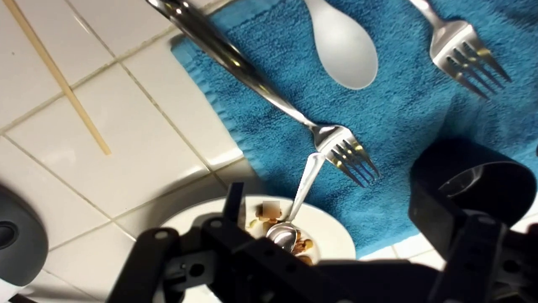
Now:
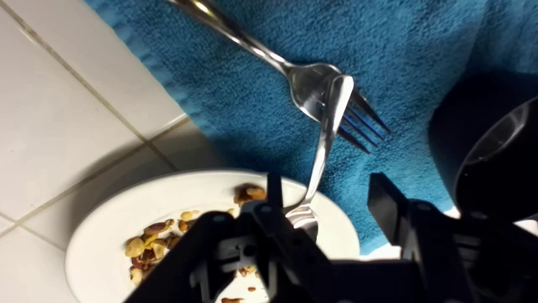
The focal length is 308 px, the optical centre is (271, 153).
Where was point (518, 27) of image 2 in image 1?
[475, 112]
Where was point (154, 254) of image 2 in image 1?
hidden
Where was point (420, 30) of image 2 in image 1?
[407, 110]
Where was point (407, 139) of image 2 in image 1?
[394, 179]
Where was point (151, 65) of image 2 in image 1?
[224, 117]
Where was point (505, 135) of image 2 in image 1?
[467, 182]
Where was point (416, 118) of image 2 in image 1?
[401, 165]
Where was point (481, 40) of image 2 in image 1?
[449, 118]
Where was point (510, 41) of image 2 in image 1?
[470, 120]
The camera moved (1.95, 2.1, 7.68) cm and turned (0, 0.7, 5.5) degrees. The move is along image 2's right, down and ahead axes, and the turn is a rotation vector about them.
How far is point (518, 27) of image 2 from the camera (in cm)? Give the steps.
Same point in image 1: (475, 112)
Lens distortion: small
Without the rotation = (475, 112) rotated by (0, -0.7, -5.5) degrees = (465, 93)
Shift in y = 93 − 27 = 66 px
Pixels from centre = 93 − 153 = -60 px
Depth = (focal length × move down − pixels from centre × move ahead) / shift = (308 × 2.1 − (-60) × 7.68) / 66 = (646.8 − (-460.8)) / 66 = 1107.6 / 66 = 16.8 cm
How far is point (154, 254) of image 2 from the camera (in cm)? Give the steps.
Same point in image 1: hidden, so can't triangulate
Depth ≈ 21.9 cm
